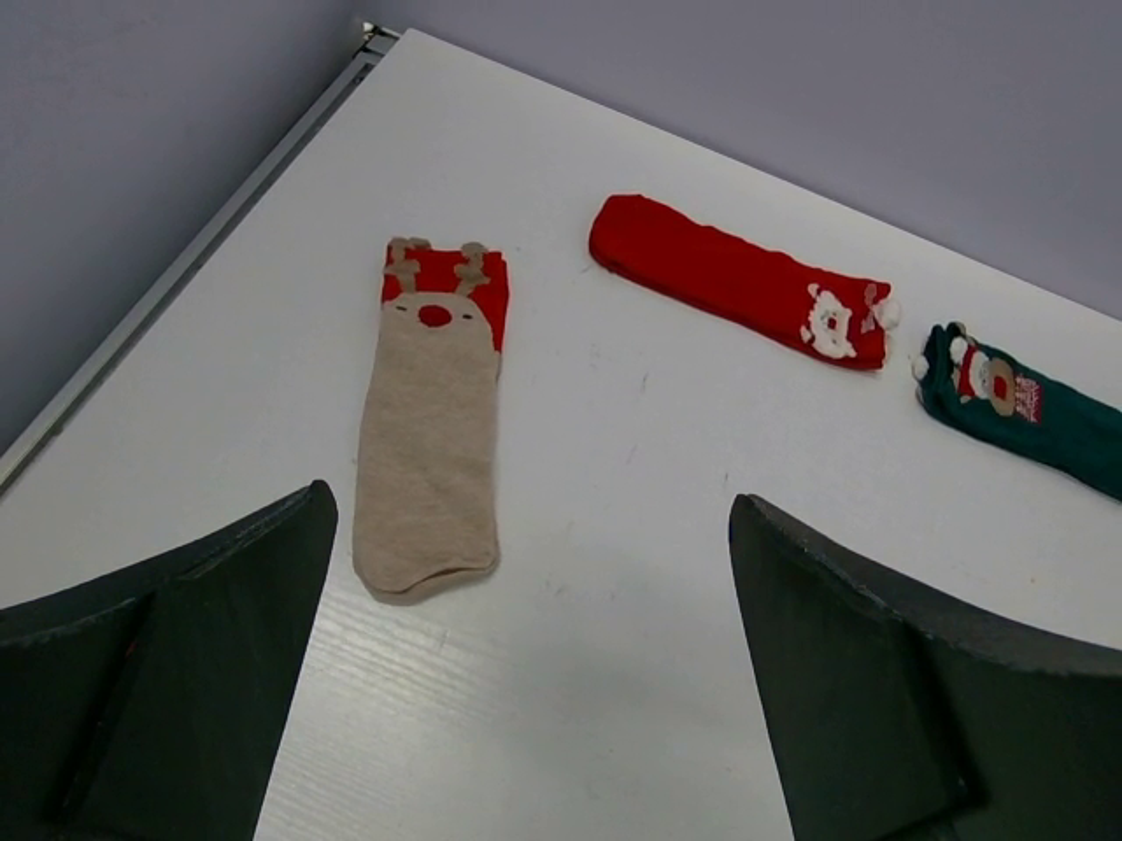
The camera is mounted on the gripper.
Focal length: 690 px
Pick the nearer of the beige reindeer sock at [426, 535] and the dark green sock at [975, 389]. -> beige reindeer sock
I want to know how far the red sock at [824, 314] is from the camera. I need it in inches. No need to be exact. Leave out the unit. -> 21
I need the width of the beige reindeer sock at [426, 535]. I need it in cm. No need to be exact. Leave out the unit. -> 8
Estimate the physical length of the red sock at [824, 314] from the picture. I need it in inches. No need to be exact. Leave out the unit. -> 9
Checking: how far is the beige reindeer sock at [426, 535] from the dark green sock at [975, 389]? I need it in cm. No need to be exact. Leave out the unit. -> 42
